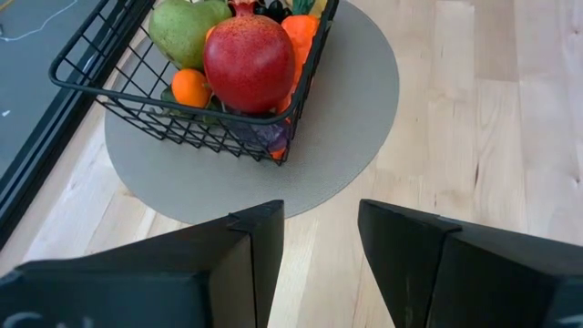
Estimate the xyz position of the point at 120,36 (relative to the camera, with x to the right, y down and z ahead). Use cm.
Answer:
(-27.0, -20.0, 45.5)

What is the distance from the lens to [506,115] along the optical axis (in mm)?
348

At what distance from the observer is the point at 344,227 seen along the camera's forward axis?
0.30 m

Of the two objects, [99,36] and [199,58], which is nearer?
[199,58]

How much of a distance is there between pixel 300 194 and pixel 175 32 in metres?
0.21

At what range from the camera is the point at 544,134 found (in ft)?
1.08

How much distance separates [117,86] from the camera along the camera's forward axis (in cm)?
41.6

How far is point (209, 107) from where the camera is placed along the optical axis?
0.31m

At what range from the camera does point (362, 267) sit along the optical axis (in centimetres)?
27.5

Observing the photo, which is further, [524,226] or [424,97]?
[424,97]

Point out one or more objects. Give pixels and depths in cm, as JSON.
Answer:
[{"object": "red apple", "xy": [250, 60], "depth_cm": 22.5}, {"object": "green pear", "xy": [182, 29], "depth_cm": 29.4}]

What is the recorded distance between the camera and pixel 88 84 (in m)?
0.41

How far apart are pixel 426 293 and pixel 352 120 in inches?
12.28

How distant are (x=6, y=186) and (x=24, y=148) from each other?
0.06 meters

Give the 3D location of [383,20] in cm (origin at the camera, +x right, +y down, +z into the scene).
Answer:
(13.9, -22.6, 45.7)

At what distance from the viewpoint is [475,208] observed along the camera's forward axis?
29.4cm

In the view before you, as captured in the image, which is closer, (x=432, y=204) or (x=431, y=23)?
(x=432, y=204)

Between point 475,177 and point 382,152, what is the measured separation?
9.9cm
